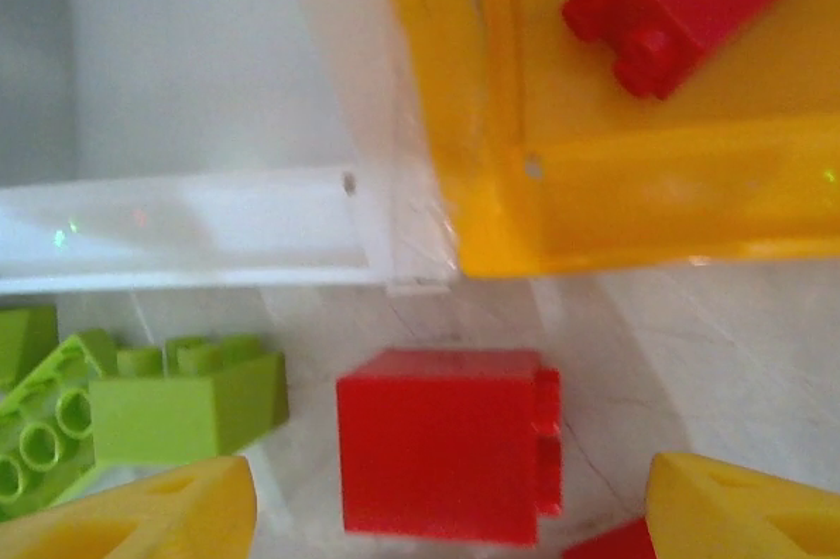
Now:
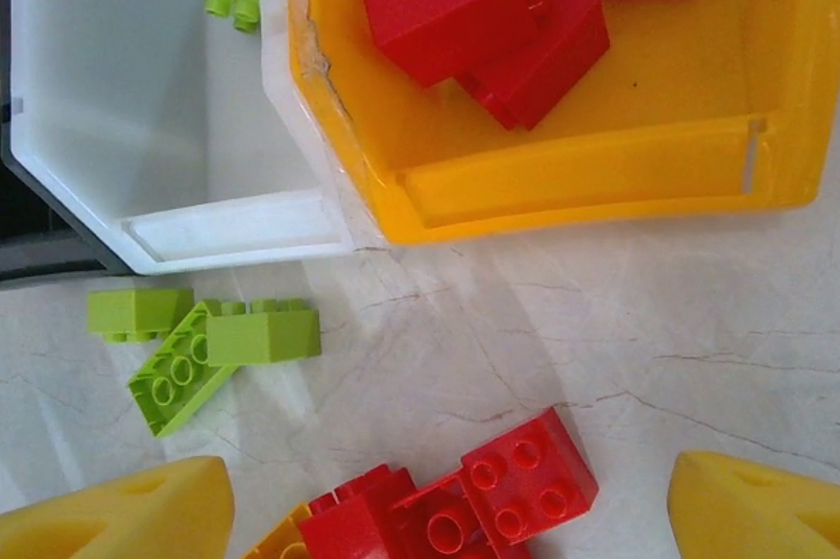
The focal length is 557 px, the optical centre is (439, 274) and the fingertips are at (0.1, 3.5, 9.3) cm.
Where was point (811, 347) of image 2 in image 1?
out of view
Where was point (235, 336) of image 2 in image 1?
[148, 413]
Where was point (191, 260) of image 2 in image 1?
[55, 277]
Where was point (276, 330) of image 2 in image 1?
[226, 403]
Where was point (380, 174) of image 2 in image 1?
[497, 150]
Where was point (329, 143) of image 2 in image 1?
[412, 83]
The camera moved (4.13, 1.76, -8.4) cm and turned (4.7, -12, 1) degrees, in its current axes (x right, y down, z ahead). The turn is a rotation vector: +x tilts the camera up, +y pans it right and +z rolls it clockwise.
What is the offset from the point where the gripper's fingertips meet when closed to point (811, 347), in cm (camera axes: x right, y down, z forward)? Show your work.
Match in image 1: out of view, so can't triangulate
Estimated depth ≈ 16.0 cm
Right of the camera = (x - centre x) × depth / focal length = (811 - 439) × 16.0 / 557 = 10.7 cm
Down from the camera = (y - centre y) × depth / focal length = (347 - 274) × 16.0 / 557 = 2.1 cm
From the fingertips = (right, down, depth) - fingertips = (10.7, 2.1, 16.0) - (0.1, 3.5, 9.3) = (10.6, -1.4, 6.7) cm
Between the fingers? no
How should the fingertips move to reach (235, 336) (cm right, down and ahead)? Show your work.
Match in image 1: (148, 413)
Lens distortion: small
Without the rotation = (148, 413) rotated by (-4.7, 12, -1) degrees = (281, 453)
Disparity in y = 453 - 336 = 117 px
Pixels from centre = 453 - 274 = 179 px
Depth = (focal length × move down - pixels from centre × move ahead) / disparity = (557 × 1.76 - 179 × (-8.4)) / 117 = (980.32 - (-1503.6)) / 117 = 2483.92 / 117 = 21.2 cm
Right of the camera = (x - centre x) × depth / focal length = (235 - 439) × 21.2 / 557 = -7.8 cm
Down from the camera = (y - centre y) × depth / focal length = (336 - 274) × 21.2 / 557 = 2.4 cm
From the fingertips = (right, down, depth) - fingertips = (-7.8, 2.4, 21.2) - (0.1, 3.5, 9.3) = (-7.9, -1.1, 11.9) cm
Between the fingers? no
